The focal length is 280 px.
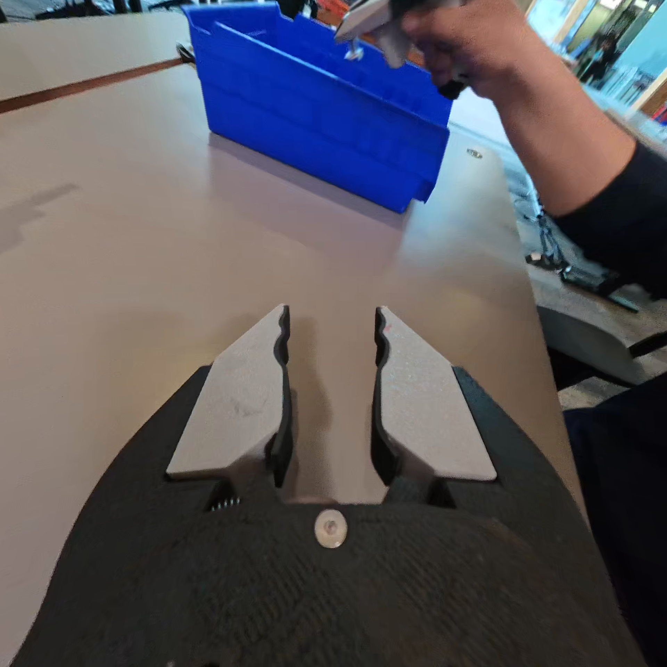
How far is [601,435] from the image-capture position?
0.935ft

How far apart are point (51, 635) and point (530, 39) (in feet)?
1.499

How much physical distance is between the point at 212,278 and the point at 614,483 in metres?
0.394

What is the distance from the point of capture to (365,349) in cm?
22.4

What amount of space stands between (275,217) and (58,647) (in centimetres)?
29.9

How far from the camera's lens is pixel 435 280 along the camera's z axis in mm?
299

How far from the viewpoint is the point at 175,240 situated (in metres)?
0.237

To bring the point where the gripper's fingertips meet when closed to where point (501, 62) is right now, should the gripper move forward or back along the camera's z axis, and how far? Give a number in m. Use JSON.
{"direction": "forward", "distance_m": 0.128}

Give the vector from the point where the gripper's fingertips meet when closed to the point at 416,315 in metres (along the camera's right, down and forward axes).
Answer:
(0.078, -0.002, 0.109)

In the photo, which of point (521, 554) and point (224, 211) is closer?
point (521, 554)

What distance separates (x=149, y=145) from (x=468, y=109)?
4.966 meters

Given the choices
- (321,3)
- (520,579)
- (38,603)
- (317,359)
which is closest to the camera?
(520,579)

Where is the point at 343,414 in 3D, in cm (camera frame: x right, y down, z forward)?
(0.6, 5.5, 18.9)

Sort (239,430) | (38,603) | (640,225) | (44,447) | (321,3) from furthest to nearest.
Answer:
1. (321,3)
2. (640,225)
3. (44,447)
4. (38,603)
5. (239,430)

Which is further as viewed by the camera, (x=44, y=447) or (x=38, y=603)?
(x=44, y=447)

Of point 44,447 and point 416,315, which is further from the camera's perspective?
point 416,315

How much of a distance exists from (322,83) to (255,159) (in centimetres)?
11.4

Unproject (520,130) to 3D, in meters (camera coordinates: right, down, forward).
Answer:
(0.210, -0.228, 0.315)

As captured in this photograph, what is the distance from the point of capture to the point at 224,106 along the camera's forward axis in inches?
12.60

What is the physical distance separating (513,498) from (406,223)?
0.343 m

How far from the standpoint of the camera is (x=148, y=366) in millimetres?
174

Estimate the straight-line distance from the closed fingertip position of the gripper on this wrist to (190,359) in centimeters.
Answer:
10.3

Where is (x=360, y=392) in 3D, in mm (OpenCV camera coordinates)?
(19, 42, 202)

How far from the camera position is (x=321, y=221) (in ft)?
1.007

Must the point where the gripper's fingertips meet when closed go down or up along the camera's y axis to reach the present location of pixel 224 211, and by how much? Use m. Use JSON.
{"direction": "up", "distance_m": 0.105}

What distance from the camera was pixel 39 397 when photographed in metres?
0.151

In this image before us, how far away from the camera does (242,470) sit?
6.4 centimetres
